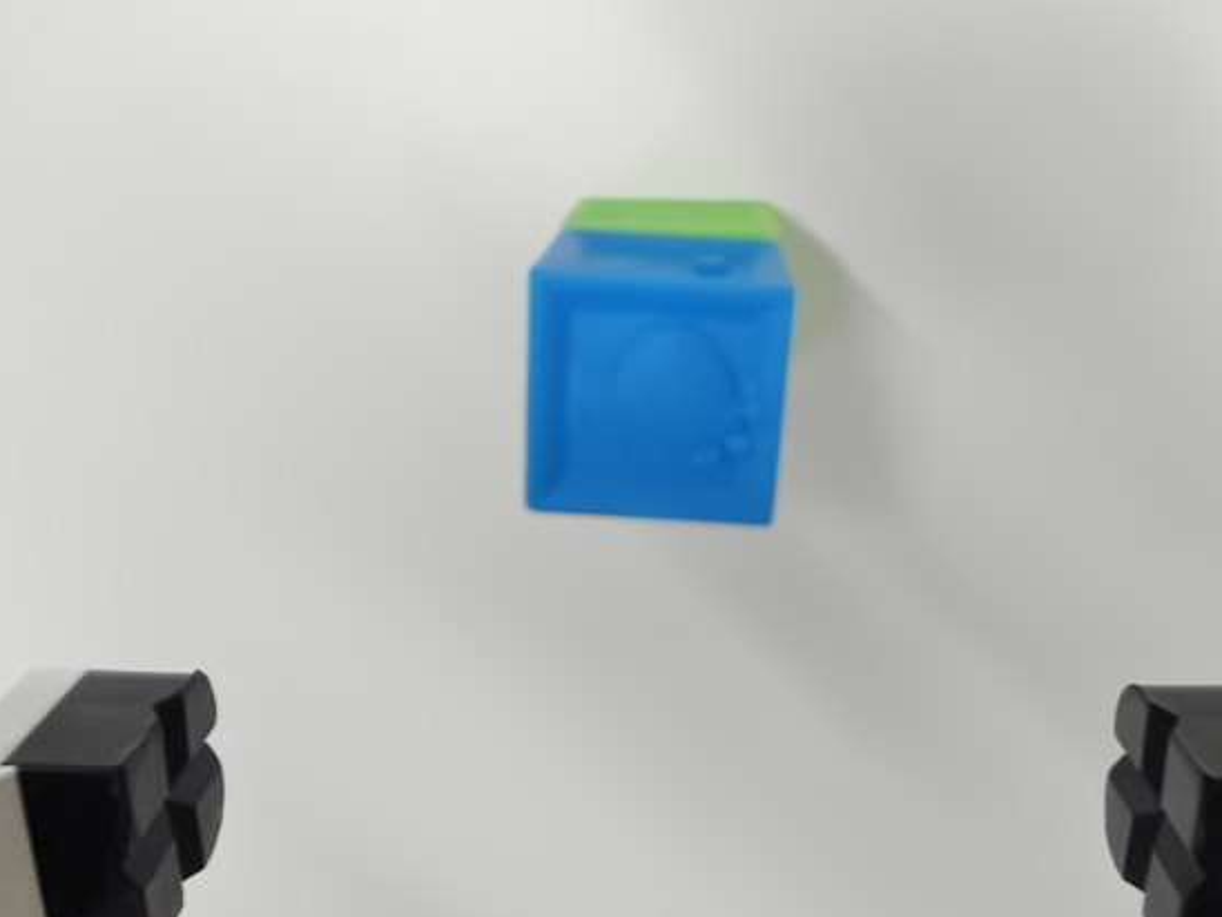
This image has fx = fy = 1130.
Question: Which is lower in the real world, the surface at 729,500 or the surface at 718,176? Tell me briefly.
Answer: The surface at 718,176 is lower.

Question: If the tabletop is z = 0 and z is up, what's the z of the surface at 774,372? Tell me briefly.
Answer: Its height is 10.7 cm.

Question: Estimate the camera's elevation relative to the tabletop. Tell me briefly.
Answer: The camera is at 33.4 cm.

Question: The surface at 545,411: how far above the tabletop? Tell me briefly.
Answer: It's 10.8 cm up.

